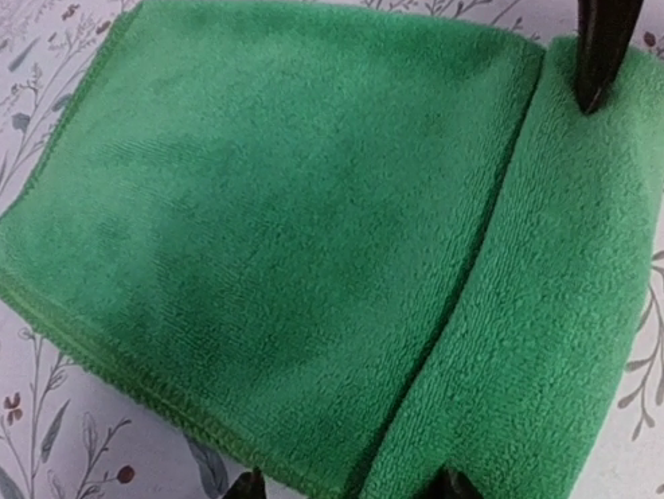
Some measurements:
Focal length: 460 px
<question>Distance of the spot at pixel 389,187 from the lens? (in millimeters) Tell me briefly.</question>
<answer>Somewhere near 130 millimeters.</answer>
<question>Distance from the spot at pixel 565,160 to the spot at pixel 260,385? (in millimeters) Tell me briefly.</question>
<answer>Around 100 millimeters.</answer>
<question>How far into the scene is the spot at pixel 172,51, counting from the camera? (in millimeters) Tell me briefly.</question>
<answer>177 millimeters, roughly.</answer>
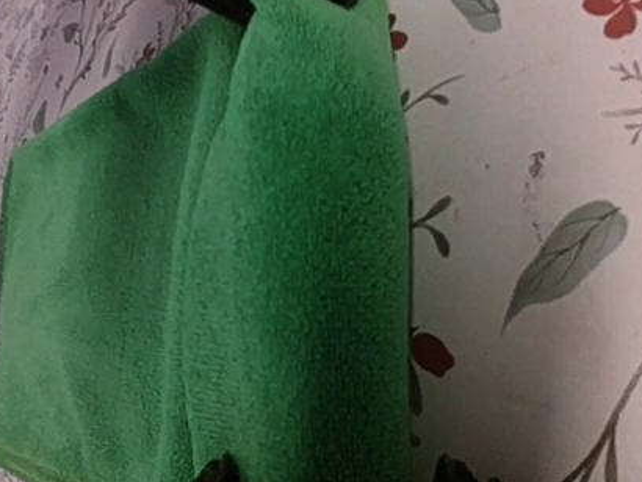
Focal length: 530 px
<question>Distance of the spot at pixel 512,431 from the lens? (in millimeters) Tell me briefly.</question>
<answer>Somewhere near 92 millimeters.</answer>
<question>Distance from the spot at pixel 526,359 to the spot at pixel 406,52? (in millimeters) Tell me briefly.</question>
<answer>Around 78 millimeters.</answer>
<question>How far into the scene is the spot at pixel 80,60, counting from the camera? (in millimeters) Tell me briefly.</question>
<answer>262 millimeters, roughly.</answer>
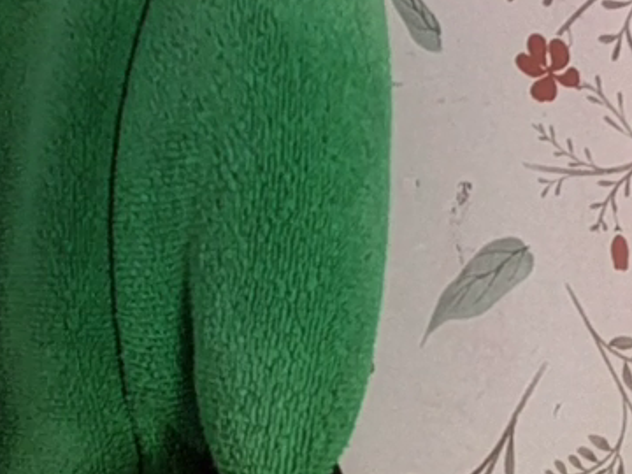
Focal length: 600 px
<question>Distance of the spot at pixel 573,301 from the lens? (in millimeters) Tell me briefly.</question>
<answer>Somewhere near 129 millimeters.</answer>
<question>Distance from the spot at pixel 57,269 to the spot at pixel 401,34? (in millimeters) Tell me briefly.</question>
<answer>Around 93 millimeters.</answer>
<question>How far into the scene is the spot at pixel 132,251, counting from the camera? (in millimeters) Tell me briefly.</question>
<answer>84 millimeters, roughly.</answer>
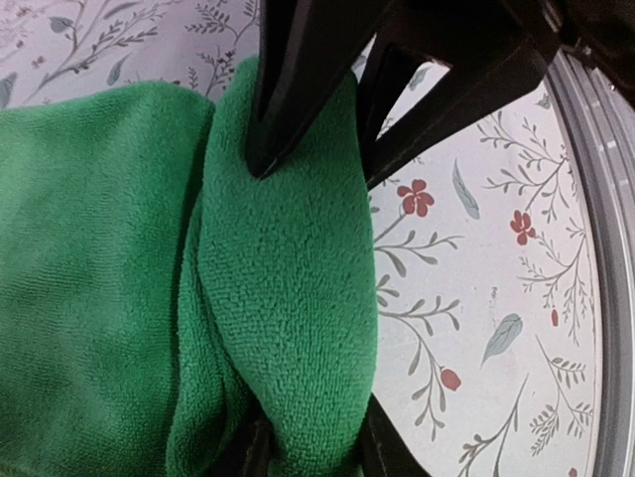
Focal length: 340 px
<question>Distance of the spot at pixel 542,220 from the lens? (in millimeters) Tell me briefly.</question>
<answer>Somewhere near 155 millimeters.</answer>
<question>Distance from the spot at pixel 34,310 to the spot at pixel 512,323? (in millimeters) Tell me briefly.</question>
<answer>Around 193 millimeters.</answer>
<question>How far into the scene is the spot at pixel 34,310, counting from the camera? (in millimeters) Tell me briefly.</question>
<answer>89 millimeters, roughly.</answer>
